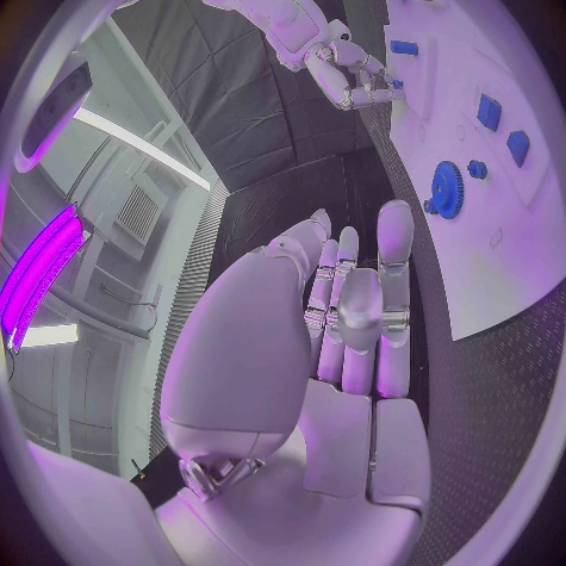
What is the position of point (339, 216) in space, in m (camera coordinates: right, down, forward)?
(0.306, -0.294, 0.826)

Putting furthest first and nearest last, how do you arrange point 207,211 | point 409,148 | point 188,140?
1. point 188,140
2. point 207,211
3. point 409,148

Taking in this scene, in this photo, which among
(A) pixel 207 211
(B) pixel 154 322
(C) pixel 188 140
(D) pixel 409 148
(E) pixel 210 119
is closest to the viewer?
(D) pixel 409 148

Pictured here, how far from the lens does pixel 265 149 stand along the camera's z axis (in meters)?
1.056

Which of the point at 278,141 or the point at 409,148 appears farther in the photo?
the point at 278,141

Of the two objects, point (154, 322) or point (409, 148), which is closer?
point (409, 148)

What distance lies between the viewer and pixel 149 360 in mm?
1072

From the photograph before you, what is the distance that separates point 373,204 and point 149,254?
2.231 m

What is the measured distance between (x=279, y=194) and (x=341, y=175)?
1.436 feet

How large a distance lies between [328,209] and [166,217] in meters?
1.953

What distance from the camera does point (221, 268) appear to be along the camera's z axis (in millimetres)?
1070

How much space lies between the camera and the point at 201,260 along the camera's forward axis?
47.09 inches

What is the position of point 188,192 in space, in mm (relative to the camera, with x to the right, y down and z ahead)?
(-1190, -914, 1724)

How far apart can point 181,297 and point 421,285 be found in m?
1.413

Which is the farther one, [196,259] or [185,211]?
[185,211]

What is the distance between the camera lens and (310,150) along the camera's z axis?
1027mm

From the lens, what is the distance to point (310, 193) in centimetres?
96.8

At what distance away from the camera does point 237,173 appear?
1.229 m

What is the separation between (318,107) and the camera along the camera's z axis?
0.792 metres

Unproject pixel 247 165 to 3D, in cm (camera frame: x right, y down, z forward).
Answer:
(-29.3, -76.7, 116.6)

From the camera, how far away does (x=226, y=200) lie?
4.442 feet

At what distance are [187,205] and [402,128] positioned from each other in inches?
78.60

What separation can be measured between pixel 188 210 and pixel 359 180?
1.683 m
